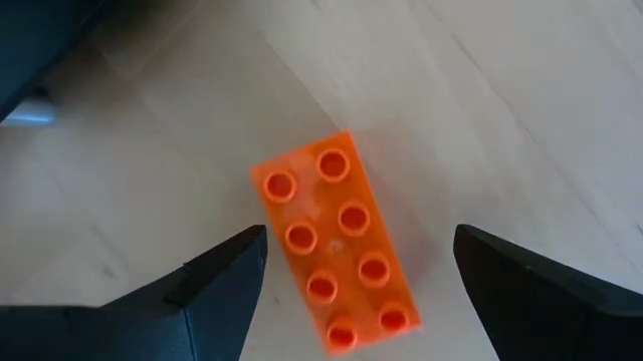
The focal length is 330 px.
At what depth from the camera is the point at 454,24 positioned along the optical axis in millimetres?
109

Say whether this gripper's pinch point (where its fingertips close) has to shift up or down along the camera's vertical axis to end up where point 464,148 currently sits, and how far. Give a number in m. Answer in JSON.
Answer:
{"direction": "up", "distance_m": 0.031}

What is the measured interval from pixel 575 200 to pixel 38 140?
205 millimetres

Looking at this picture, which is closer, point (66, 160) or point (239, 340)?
point (239, 340)

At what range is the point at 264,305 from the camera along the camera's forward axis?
127 mm

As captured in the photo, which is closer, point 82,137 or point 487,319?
point 487,319

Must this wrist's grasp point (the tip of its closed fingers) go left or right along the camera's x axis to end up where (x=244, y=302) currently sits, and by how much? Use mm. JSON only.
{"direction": "left", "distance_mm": 31}

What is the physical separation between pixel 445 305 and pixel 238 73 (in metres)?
0.114

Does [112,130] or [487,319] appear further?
[112,130]

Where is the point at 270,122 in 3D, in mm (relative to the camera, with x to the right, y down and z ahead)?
(-20, -22, 120)

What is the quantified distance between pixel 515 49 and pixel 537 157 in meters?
0.037

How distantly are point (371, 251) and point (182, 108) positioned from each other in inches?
3.44

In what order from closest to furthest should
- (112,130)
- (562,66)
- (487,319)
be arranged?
(487,319) < (562,66) < (112,130)

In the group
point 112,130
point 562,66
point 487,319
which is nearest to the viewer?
point 487,319

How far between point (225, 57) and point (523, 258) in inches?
4.50

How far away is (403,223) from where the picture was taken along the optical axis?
11.7cm

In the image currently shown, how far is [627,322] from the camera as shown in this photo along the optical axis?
49 millimetres

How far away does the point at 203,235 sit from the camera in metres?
0.127

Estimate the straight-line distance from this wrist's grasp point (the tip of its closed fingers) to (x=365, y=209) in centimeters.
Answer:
1.7

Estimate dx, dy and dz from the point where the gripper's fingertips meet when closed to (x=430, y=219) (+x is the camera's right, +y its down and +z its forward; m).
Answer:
(0.028, -0.006, 0.006)

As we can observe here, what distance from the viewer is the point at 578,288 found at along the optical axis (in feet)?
0.212

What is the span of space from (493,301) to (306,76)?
0.296 ft

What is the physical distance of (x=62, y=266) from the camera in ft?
0.448

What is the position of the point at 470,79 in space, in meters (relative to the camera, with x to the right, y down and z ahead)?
(0.050, -0.035, 0.110)

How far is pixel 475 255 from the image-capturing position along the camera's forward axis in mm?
89

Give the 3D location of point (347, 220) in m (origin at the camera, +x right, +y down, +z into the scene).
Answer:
(0.007, 0.011, 0.100)

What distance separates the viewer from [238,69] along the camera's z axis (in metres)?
0.119
